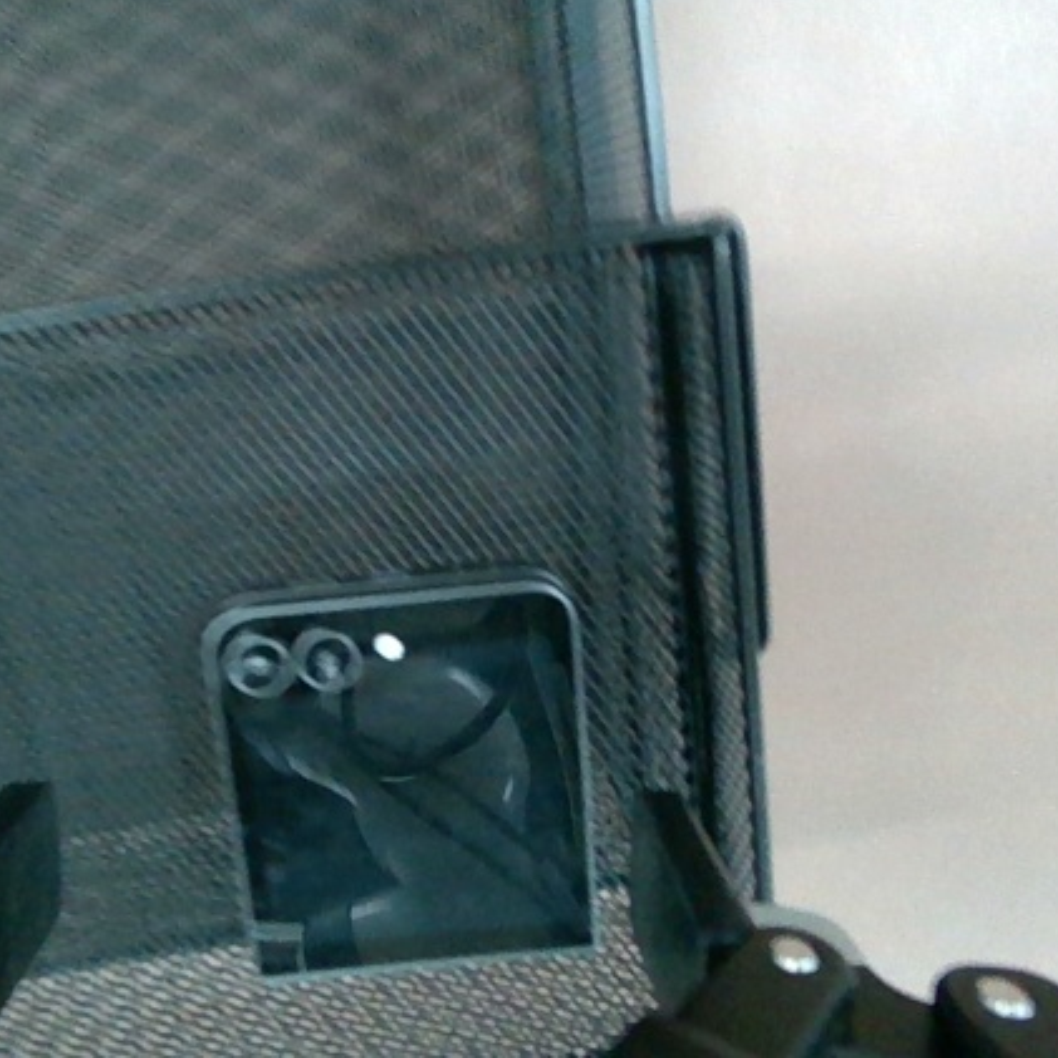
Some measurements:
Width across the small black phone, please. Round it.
7 centimeters
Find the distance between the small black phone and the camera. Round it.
19 centimeters
